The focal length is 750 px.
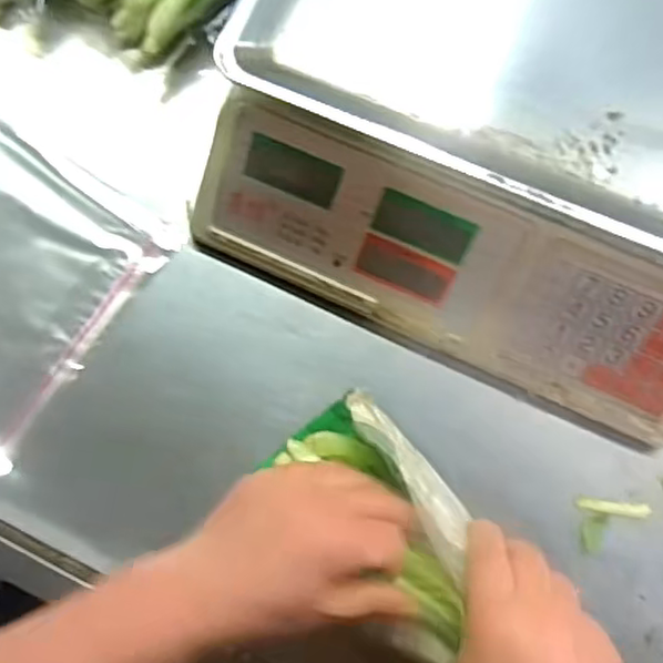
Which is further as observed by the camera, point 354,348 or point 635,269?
point 354,348

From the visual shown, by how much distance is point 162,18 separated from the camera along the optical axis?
1.604 ft

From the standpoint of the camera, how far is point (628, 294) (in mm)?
432

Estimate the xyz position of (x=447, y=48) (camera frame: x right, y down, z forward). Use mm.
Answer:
(65, -161, 440)

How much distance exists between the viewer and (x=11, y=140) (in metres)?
0.514

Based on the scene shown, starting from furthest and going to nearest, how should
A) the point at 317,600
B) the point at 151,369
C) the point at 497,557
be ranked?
the point at 151,369 → the point at 497,557 → the point at 317,600

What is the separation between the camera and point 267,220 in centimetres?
46.6

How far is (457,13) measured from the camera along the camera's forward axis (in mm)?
446

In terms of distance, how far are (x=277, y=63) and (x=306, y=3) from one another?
4.3 centimetres

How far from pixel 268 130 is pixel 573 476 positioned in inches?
11.34

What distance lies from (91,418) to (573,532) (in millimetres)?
310

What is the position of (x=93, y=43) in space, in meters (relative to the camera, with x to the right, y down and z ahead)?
(-0.184, -0.219, 0.566)

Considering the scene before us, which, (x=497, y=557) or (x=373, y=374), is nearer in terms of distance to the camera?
(x=497, y=557)

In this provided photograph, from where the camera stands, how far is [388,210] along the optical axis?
44.7 centimetres

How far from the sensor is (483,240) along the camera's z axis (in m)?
0.440

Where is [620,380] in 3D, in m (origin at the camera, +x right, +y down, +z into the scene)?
(0.169, 0.030, 0.455)

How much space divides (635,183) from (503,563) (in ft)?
0.698

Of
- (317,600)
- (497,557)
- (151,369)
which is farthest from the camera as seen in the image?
(151,369)

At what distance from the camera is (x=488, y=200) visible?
1.387 ft

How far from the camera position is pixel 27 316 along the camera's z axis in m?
0.486

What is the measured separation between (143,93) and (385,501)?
0.355 metres

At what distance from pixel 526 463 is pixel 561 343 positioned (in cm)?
8.8
